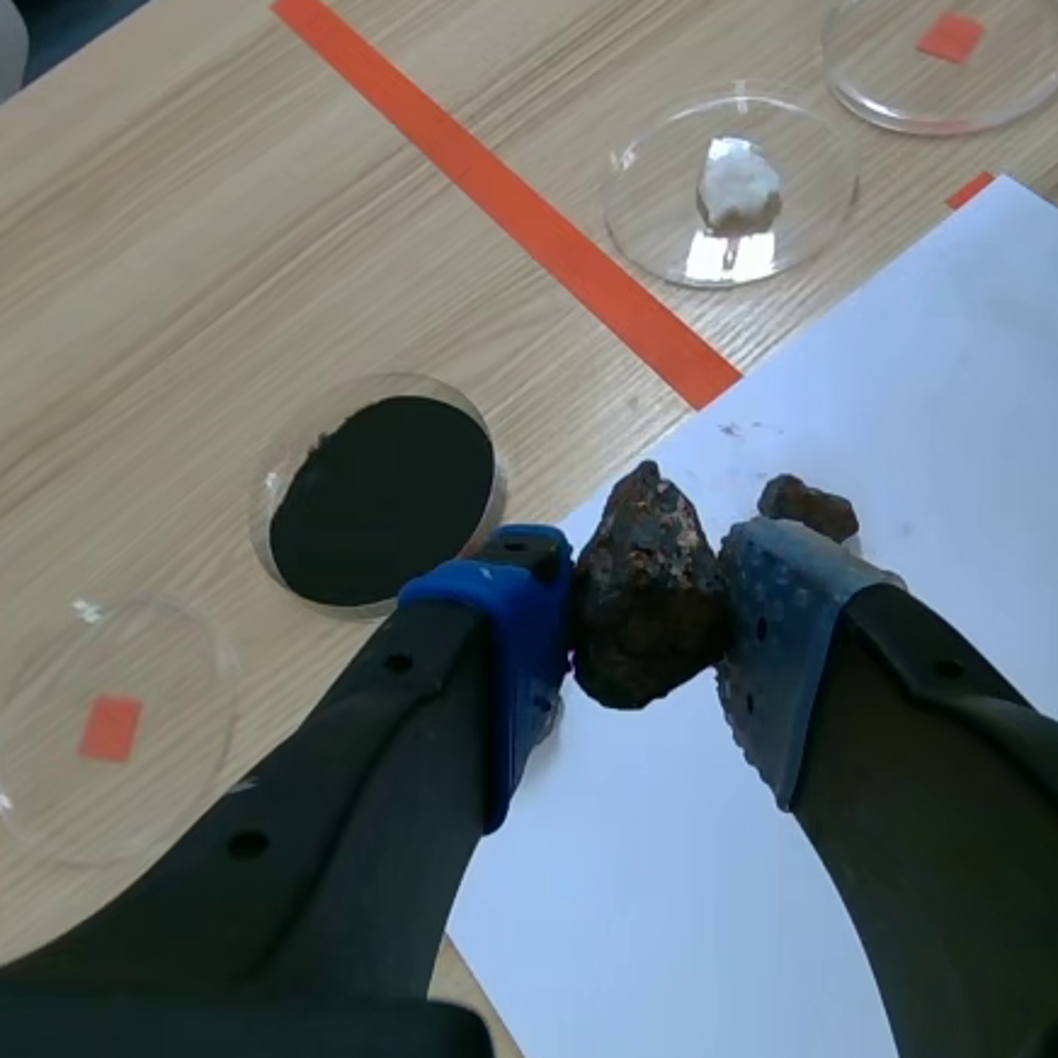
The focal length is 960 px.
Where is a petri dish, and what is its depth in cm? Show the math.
Position in the image: (656, 212)
Edge pixels: (608, 227), (849, 147)
Span in the image = √((849 − 608)² + (227 − 147)²) = 254 px
Actual span ≈ 9.2 cm
Distance from the camera = focal length × actual span / span in the image = 960 × 9.2 / 254 = 34.8 cm
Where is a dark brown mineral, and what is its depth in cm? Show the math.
Position in the image: (651, 605)
Edge pixels: (573, 584), (721, 584)
Span in the image = 721 − 573 = 148 px
Actual span ≈ 1.9 cm
Distance from the camera = focal length × actual span / span in the image = 960 × 1.9 / 148 = 12.3 cm
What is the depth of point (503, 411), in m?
0.331
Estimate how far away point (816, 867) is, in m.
0.250
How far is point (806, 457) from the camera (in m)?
0.299
